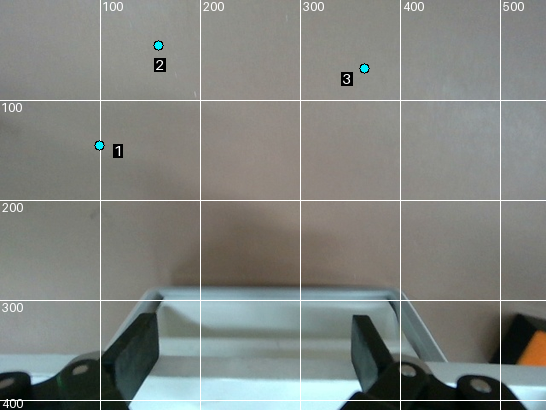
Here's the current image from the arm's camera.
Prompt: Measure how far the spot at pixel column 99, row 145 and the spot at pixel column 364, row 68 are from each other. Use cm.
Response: 27.8

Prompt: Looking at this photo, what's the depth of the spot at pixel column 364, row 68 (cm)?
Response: 30.7

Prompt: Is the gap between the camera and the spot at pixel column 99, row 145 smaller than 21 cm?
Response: no

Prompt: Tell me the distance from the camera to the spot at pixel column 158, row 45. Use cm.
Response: 31.2

